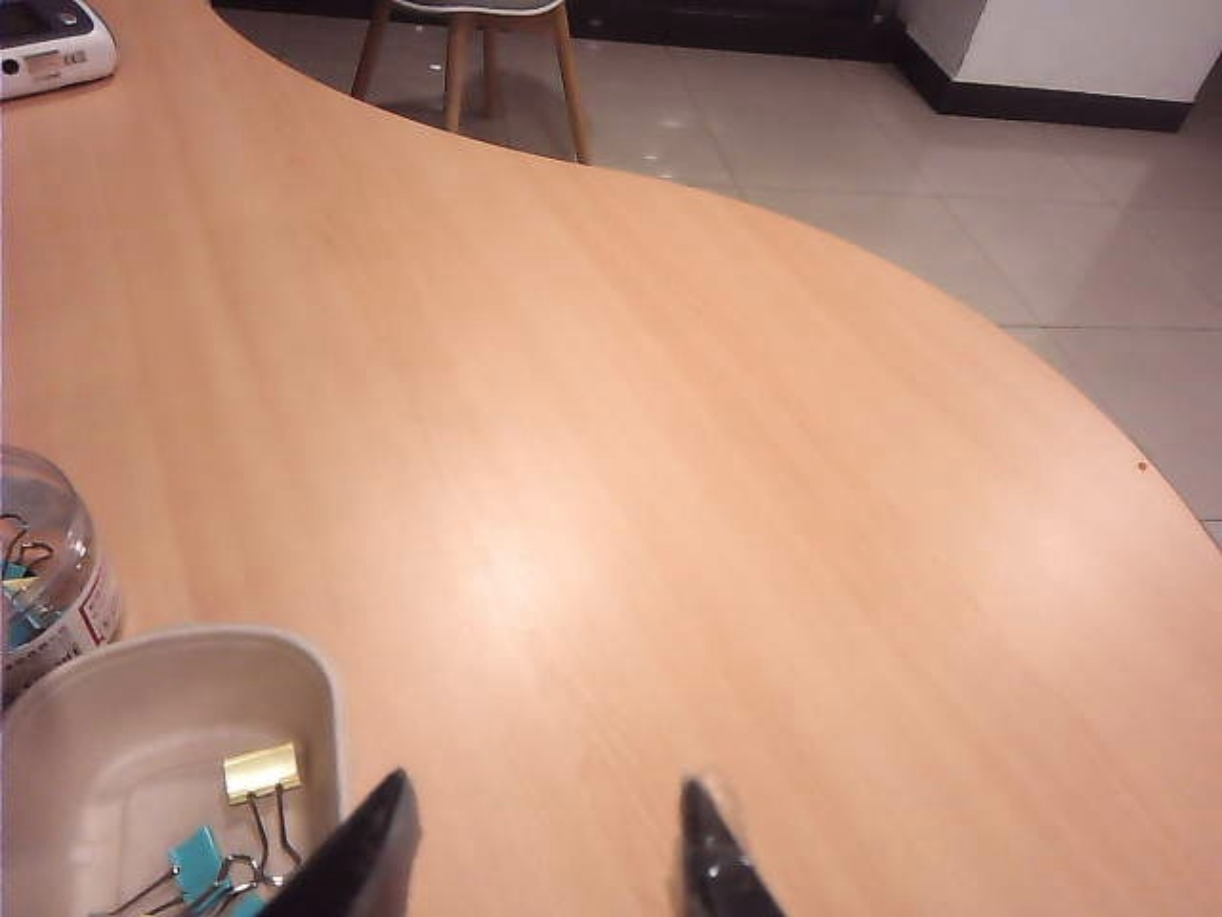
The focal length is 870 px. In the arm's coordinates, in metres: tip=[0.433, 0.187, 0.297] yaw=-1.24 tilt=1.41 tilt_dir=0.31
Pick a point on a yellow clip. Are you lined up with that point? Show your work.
Yellow clip: at (252, 772)
Where the gripper would land, going straight down: below the picture
Gap right in the picture ≈ -0.108 m
Gap up in the picture ≈ 0.121 m
Picture right, in the arm's axes = (cos(yaw), sin(yaw)) = (cos(-1.24), sin(-1.24)) = (0.325, -0.946)
Picture up, in the arm's axes = (-sin(yaw), cos(yaw)) = (0.946, 0.325)
Move = gap right × picture right + gap up × picture up = -0.108 × (0.325, -0.946) + 0.121 × (0.946, 0.325) = (0.079, 0.141) m
Target = tip + move = (0.433, 0.187) + (0.079, 0.141) = (0.512, 0.328) m
Distance to move = √(0.079² + 0.141²) = 0.162 m
Lined up (within 0.02 m)? 0.162 ≥ 0.02, so no
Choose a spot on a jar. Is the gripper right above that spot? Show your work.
Jar: at (62, 591)
Where the gripper would land, going straight down: below the picture
Gap right in the picture ≈ -0.185 m
Gap up in the picture ≈ 0.162 m
Picture right, in the arm's axes = (cos(yaw), sin(yaw)) = (cos(-1.24), sin(-1.24)) = (0.325, -0.946)
Picture up, in the arm's axes = (-sin(yaw), cos(yaw)) = (0.946, 0.325)
Move = gap right × picture right + gap up × picture up = -0.185 × (0.325, -0.946) + 0.162 × (0.946, 0.325) = (0.093, 0.228) m
Target = tip + move = (0.433, 0.187) + (0.093, 0.228) = (0.526, 0.415) m
Distance to move = √(0.093² + 0.228²) = 0.246 m
Lined up (within 0.02 m)? 0.246 ≥ 0.02, so no
